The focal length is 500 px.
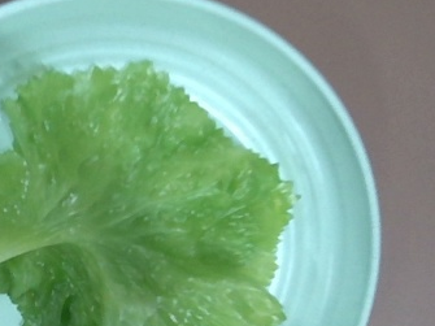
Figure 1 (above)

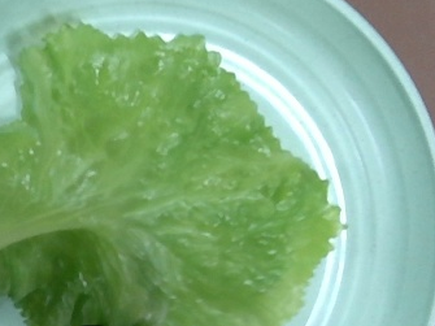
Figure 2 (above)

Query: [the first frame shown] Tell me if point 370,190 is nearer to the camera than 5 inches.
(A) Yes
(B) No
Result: B
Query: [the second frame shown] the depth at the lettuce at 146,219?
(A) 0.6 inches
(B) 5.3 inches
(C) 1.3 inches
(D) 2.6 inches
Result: B
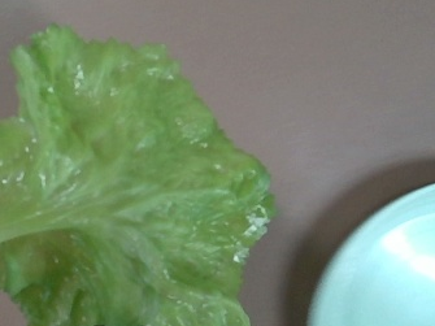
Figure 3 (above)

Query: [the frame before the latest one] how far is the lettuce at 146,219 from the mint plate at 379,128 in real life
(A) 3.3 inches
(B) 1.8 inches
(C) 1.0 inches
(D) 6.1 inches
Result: A
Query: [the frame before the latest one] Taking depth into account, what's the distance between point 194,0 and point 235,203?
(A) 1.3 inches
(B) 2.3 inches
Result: B
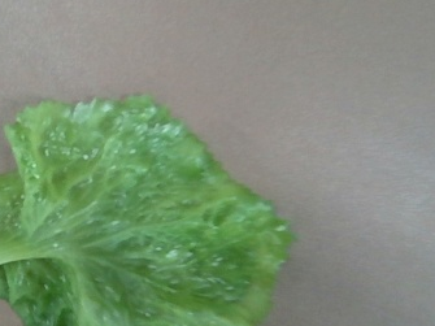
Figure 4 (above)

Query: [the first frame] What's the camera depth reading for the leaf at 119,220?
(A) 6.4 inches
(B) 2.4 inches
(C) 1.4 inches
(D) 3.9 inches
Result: A
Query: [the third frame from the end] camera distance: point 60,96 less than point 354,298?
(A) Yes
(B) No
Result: A
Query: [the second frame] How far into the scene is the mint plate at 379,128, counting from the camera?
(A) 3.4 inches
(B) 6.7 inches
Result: B
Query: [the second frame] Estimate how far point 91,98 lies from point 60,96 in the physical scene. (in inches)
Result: 0.3 inches
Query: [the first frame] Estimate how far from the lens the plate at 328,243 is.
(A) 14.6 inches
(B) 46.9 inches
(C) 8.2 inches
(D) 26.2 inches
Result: C
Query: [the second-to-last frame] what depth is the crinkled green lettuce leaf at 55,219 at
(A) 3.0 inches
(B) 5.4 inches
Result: B
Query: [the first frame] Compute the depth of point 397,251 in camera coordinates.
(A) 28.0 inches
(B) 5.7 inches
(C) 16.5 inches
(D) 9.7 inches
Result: D
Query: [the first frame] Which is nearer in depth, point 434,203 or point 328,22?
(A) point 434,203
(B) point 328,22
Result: B
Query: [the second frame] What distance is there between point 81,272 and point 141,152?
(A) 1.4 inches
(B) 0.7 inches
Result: A
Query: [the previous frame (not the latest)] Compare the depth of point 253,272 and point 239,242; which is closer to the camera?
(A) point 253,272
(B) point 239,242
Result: B
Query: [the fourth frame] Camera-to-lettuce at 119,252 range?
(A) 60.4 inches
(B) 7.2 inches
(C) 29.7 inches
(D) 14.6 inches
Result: B
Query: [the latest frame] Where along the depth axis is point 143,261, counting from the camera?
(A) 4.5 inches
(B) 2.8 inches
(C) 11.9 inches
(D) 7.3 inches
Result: D
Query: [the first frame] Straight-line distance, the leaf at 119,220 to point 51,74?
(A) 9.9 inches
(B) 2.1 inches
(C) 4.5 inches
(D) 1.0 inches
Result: B
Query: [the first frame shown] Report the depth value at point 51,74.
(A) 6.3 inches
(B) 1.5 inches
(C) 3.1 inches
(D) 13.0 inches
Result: A
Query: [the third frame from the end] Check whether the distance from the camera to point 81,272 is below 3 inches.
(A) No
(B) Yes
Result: A
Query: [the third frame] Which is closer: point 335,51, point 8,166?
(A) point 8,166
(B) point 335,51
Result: A
